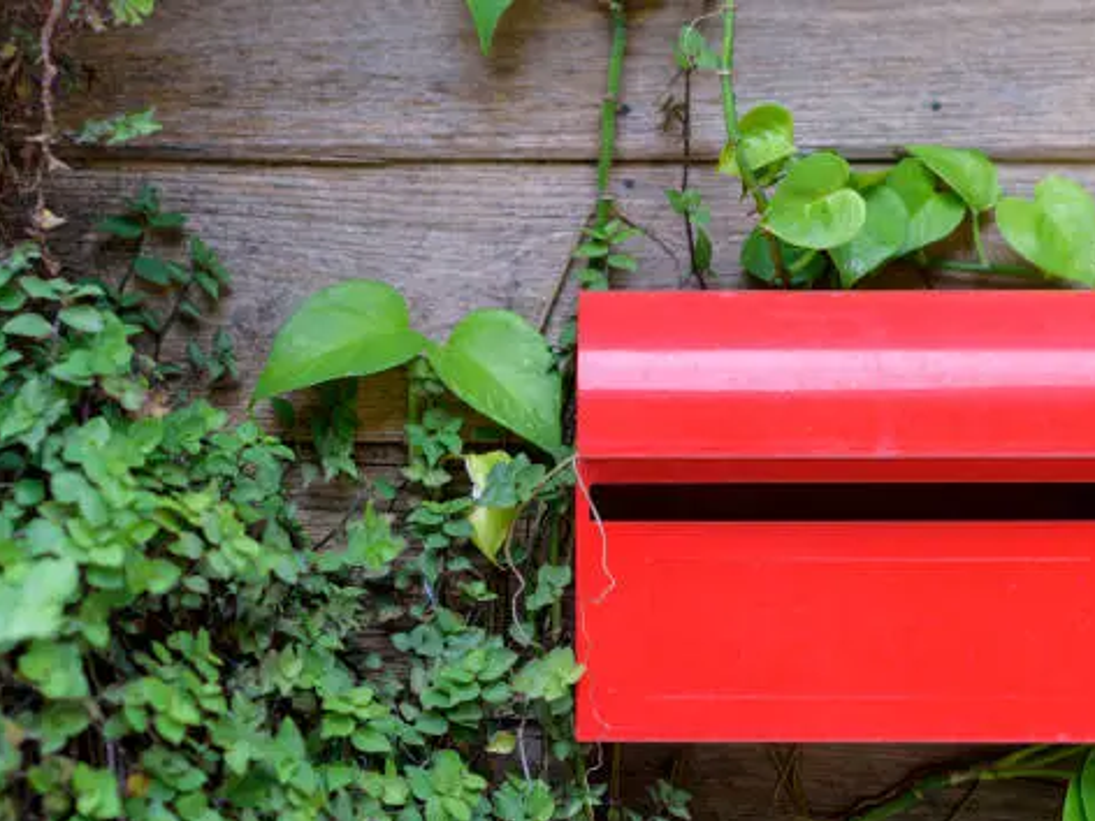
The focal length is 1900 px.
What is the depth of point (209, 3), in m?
1.24
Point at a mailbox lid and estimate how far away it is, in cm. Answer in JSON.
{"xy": [880, 374], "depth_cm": 109.2}
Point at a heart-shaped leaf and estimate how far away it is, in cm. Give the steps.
Location: (339, 337)
Endpoints: (254, 390), (404, 309)
Span in pixels = √((404 - 254)² + (390 - 309)²) = 170 px
Actual span ≈ 10.7 cm
Depth = focal length × actual span / span in pixels = 1900 × 10.7 / 170 = 119.6 cm
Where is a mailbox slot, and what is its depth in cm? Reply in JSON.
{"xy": [873, 516], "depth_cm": 113.5}
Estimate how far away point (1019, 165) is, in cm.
124.2
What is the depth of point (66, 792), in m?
1.02
